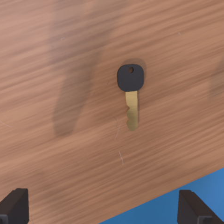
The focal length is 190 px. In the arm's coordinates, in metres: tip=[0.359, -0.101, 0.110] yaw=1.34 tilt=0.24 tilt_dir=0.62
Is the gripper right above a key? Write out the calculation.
Key: at (130, 90)
Going straight down, the gripper lands at: (96, 169)
Gap right in the image ≈ 0.024 m
Gap up in the image ≈ 0.060 m
Image right, in the arm's axes = (cos(yaw), sin(yaw)) = (cos(1.34), sin(1.34)) = (0.229, 0.973)
Image up, in the arm's axes = (-sin(yaw), cos(yaw)) = (-0.973, 0.229)
Move = gap right · image right + gap up · image up = 0.024 · (0.229, 0.973) + 0.060 · (-0.973, 0.229) = (-0.053, 0.037) m
Goal = tip + move = (0.359, -0.101) + (-0.053, 0.037) = (0.306, -0.064) m
Distance to move = √((-0.053)² + 0.037²) = 0.065 m
Lined up (within 0.02 m)? 0.065 ≥ 0.02, so no
